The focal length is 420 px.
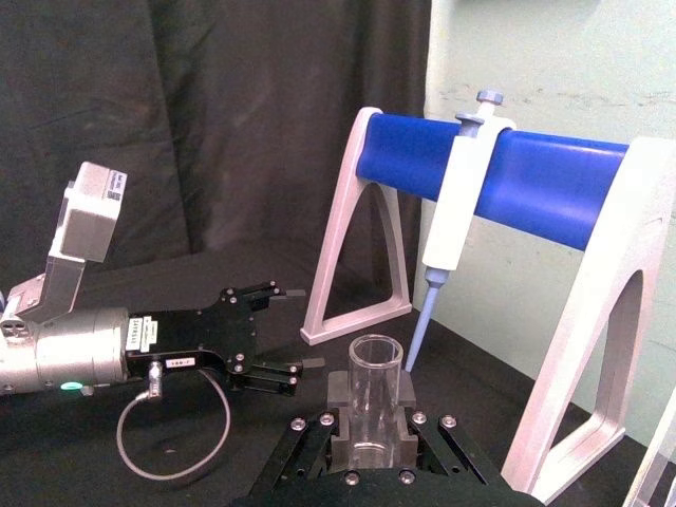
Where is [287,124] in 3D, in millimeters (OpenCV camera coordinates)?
(-89, -233, 743)

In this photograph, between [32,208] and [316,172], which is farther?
[316,172]

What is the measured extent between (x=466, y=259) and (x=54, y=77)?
76.8 cm

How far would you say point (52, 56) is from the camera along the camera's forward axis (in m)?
0.538

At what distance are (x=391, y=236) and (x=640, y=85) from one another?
1.317 ft

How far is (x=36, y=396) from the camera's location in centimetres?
41.8

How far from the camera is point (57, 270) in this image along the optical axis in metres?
0.238

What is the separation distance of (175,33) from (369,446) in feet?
2.165

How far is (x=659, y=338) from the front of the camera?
61.9 centimetres

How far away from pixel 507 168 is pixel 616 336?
0.159m

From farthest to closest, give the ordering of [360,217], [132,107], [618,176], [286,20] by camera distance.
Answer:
[360,217]
[286,20]
[132,107]
[618,176]

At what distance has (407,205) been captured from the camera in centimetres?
91.0

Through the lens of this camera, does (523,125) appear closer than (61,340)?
No

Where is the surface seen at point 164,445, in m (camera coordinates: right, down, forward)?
(-0.154, 0.170, 0.368)

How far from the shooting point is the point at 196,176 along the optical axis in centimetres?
70.9

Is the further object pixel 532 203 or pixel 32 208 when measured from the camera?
pixel 32 208

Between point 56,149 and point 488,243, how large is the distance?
0.747 m

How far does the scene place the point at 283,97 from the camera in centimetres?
72.2

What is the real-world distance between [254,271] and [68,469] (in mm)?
392

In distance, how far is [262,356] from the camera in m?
0.494

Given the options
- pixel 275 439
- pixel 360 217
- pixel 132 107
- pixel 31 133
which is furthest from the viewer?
pixel 360 217

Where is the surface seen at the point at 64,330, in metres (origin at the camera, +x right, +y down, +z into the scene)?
(-0.192, 0.053, 0.290)

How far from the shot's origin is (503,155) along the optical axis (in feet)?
1.034
